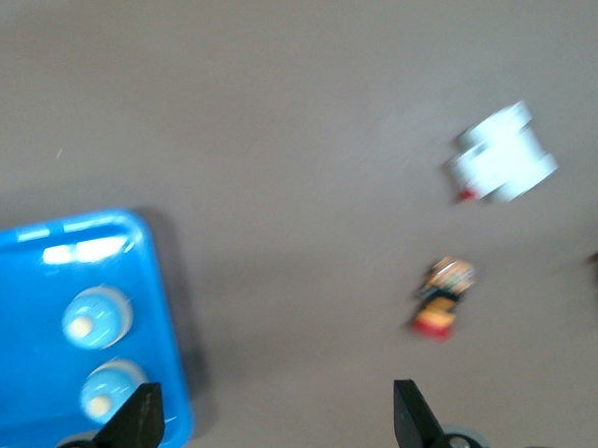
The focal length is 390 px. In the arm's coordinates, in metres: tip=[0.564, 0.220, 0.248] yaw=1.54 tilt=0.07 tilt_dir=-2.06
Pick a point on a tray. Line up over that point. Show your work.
Tray: pixel (158, 305)
Spot straight below the gripper: (306, 280)
Error right in the image ≈ -0.147 m
Error up in the image ≈ -0.020 m
Image right, in the arm's axes = (cos(yaw), sin(yaw)) = (cos(1.54), sin(1.54)) = (0.031, 1.000)
Image up, in the arm's axes = (-sin(yaw), cos(yaw)) = (-1.000, 0.031)
Move = error right · image right + error up · image up = -0.147 · (0.031, 1.000) + (-0.020) · (-1.000, 0.031) = (0.015, -0.148) m
Target = tip + move = (0.564, 0.220) + (0.015, -0.148) = (0.579, 0.072) m
Length of the move = √(0.015² + (-0.148)²) = 0.149 m
Lined up before moving (within 0.02 m)? 0.149 ≥ 0.02, so no
